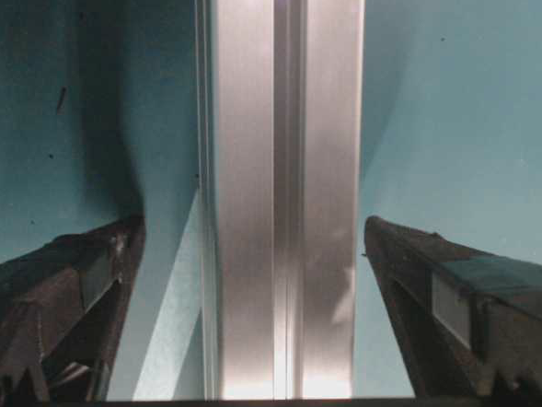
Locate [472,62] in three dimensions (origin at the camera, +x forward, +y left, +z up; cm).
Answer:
(17.4, -6.0, 4.2)

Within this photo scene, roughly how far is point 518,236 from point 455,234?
0.021 meters

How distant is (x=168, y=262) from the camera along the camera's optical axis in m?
0.173

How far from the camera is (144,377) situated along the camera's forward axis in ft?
0.586

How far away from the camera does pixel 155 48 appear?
0.160 meters

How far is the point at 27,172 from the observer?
0.528 feet

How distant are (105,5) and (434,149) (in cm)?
10.3

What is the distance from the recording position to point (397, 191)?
17.9 centimetres

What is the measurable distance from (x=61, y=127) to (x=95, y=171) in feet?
0.049

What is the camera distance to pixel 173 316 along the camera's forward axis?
0.579 ft

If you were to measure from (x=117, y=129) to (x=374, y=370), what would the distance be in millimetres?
110

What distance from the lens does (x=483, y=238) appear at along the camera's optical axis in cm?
18.6

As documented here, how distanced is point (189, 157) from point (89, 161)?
2.8cm

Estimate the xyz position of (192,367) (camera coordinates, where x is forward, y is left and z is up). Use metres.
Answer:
(0.181, 0.024, -0.051)

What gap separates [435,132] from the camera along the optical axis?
177mm

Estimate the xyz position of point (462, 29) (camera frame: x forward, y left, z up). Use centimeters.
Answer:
(17.2, -5.6, 5.1)

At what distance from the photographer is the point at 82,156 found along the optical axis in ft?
0.533
